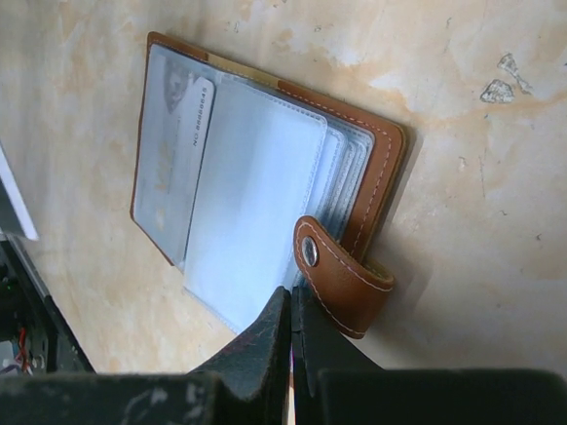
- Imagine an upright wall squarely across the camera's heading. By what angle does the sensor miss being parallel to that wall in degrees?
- About 43°
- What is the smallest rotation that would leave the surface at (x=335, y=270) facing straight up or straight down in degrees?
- About 3°
